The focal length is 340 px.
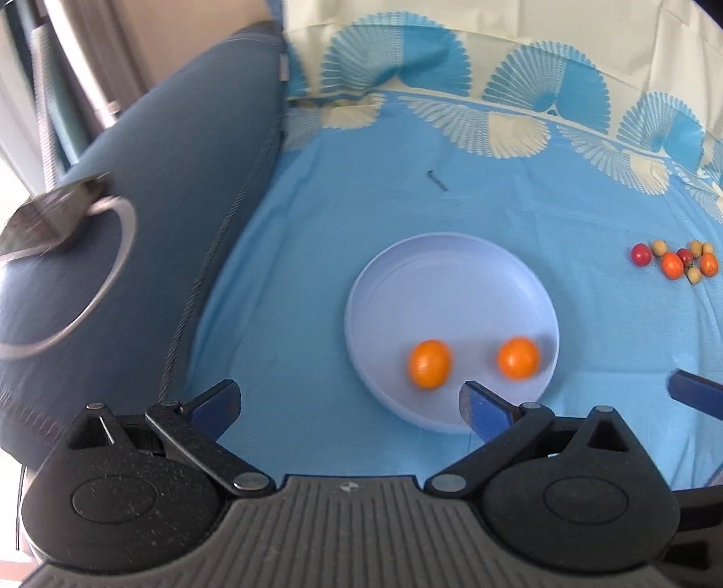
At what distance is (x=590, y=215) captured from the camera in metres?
0.37

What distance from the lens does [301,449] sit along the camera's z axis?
10.02 inches

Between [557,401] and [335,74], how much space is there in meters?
0.55

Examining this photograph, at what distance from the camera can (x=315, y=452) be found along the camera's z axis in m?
0.25

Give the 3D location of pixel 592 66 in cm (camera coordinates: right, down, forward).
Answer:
(43.2, -42.6, 37.1)

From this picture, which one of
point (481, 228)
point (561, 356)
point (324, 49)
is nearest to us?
point (561, 356)

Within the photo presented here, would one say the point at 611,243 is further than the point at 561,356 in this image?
Yes

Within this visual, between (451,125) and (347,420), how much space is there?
439 millimetres

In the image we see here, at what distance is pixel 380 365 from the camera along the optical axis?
0.28 metres

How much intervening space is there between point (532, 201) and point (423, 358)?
0.28m

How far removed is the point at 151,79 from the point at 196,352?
85.6 centimetres

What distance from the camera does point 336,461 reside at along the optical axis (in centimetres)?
24.9

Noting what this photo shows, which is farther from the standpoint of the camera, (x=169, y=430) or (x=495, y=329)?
(x=495, y=329)

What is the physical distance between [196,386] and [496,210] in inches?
15.26

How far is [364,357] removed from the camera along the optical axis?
0.28m

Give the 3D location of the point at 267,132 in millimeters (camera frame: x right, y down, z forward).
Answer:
(-122, -244, 429)

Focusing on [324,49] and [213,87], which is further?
[324,49]

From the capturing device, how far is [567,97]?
433 mm

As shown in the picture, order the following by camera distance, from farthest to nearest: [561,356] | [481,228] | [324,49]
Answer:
[324,49], [481,228], [561,356]

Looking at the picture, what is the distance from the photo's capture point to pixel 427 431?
25.4cm

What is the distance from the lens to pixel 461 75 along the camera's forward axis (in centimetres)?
45.3

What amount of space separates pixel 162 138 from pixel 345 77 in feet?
1.10

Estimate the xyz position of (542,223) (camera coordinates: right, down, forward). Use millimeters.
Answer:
(237, -100, 364)
